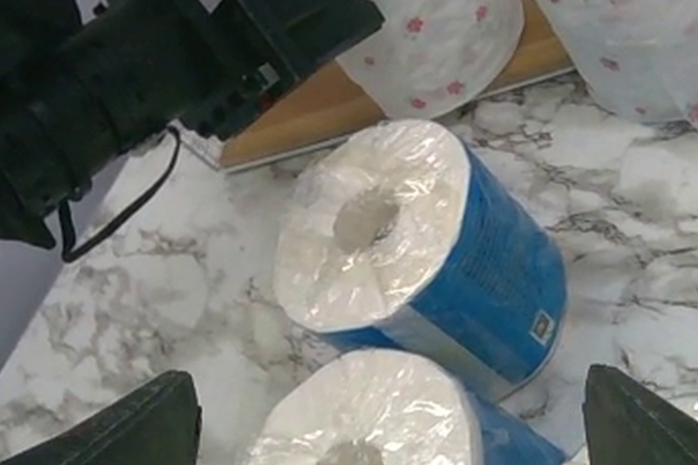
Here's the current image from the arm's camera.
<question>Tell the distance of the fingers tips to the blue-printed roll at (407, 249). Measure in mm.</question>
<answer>Estimated at 189 mm.</answer>
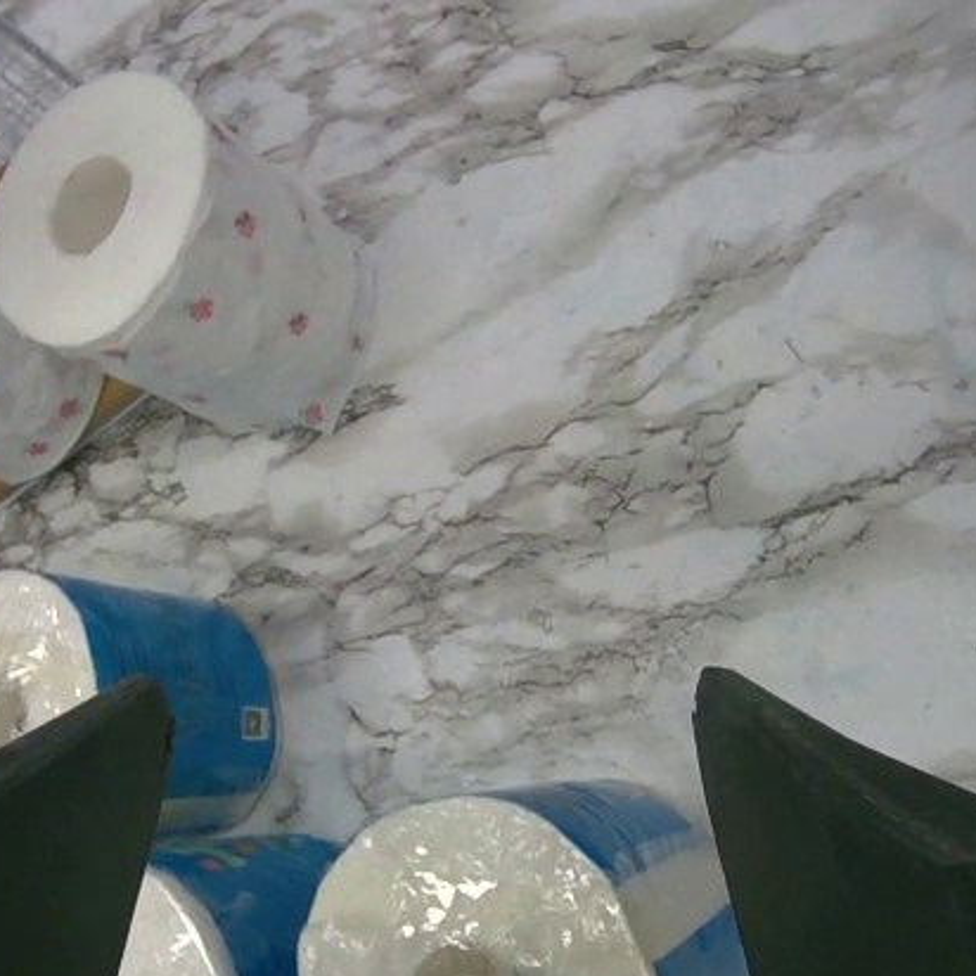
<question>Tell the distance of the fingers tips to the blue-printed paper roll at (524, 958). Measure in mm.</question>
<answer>Estimated at 115 mm.</answer>
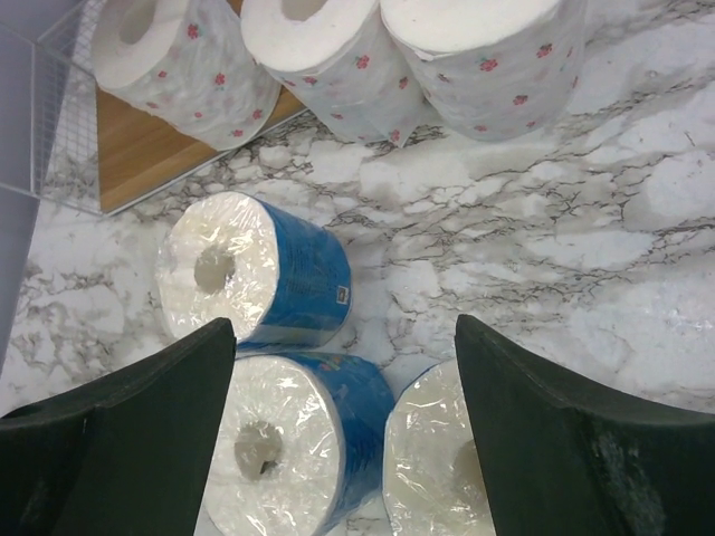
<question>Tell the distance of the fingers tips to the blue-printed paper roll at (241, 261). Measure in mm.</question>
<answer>Estimated at 153 mm.</answer>
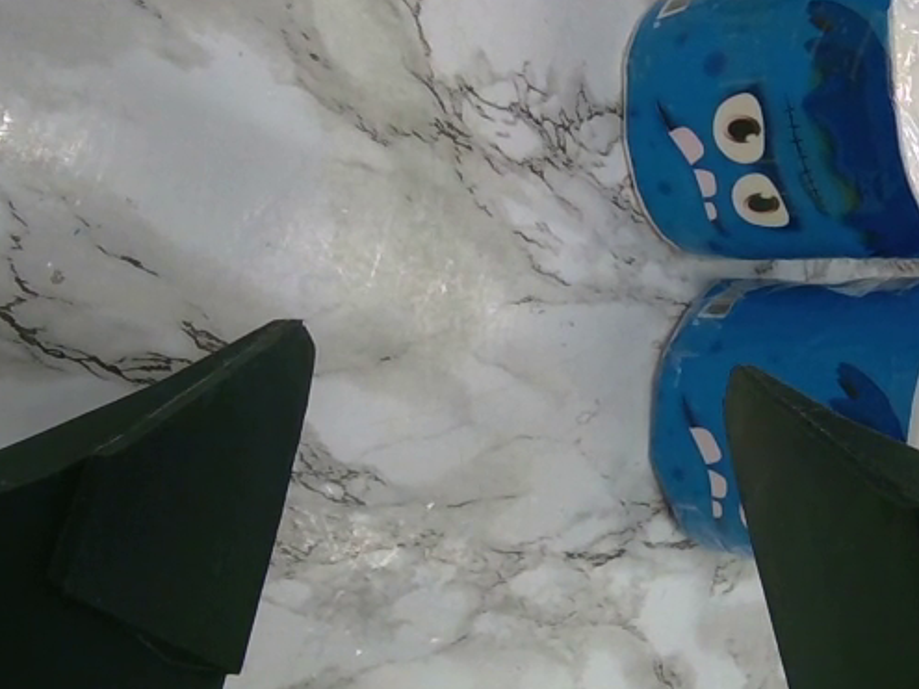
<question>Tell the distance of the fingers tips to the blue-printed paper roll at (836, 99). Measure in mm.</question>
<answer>Estimated at 126 mm.</answer>
